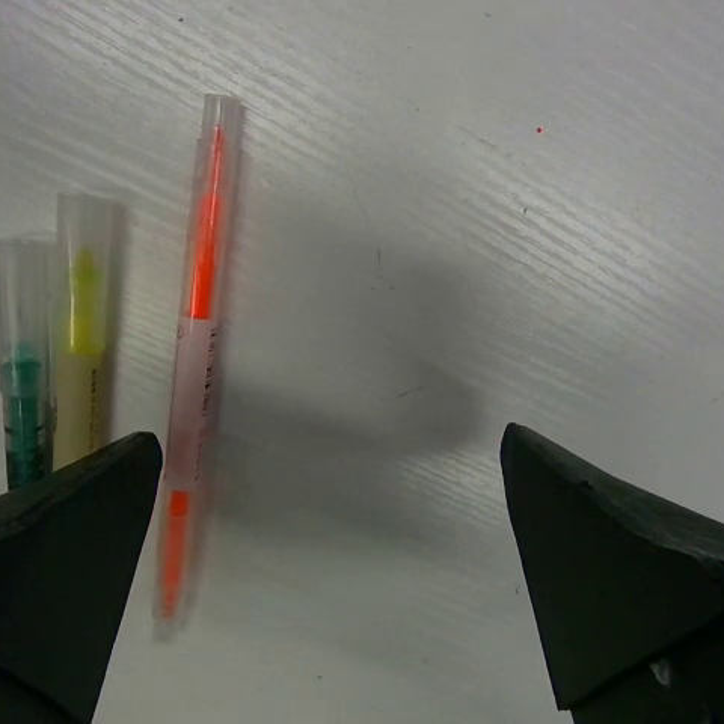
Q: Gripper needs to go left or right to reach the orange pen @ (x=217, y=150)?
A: For alignment with the orange pen @ (x=217, y=150), the direction of travel is left.
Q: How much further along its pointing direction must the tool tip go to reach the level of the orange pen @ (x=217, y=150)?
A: Along where the gripper points, the separation between its tips and the orange pen @ (x=217, y=150) is 0.050 m.
